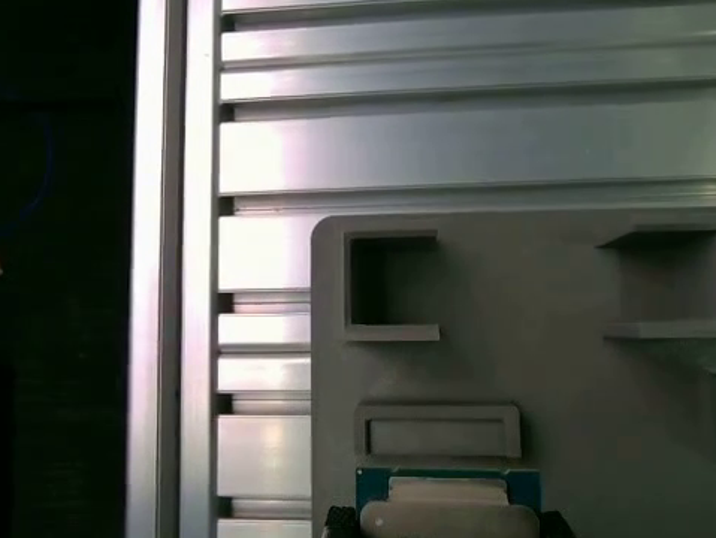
Depth estimate for pixel x=710, y=520, please. A rough figure will do.
Approximately 219 millimetres
What's the camera depth reading for pixel x=355, y=48? A rough figure will do.
Approximately 241 millimetres
Give me the range from the camera to pixel x=269, y=481. A rough figure will do.
Approximately 230 millimetres
Less than 300 millimetres between the lens and pixel x=471, y=336? Yes or no?
Yes
